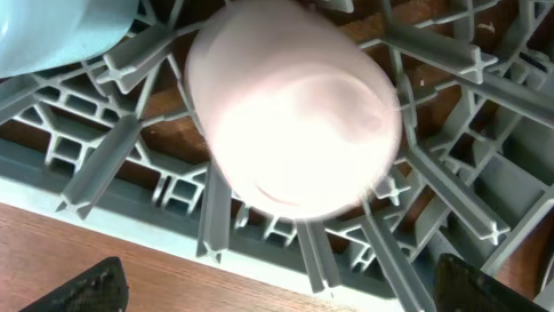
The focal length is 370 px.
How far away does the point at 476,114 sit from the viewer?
224 mm

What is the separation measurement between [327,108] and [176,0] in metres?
0.114

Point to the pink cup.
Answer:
(294, 110)

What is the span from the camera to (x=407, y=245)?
256 mm

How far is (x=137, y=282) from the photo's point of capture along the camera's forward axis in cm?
27.5

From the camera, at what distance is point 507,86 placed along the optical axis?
0.549ft

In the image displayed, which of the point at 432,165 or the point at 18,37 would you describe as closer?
the point at 18,37

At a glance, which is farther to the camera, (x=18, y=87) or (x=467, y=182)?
(x=467, y=182)

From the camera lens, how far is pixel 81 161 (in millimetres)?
209

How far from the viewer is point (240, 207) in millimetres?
235

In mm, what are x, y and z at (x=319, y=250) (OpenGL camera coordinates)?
(20, -45, -178)

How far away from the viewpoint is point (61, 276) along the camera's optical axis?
10.49 inches

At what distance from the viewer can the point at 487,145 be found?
0.227m

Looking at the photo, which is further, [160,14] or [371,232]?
[371,232]

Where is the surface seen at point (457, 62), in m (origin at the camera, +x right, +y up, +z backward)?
(0.063, 0.033, -0.128)

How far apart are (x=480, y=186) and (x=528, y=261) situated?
10.6 cm

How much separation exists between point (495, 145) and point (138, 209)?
0.219 metres
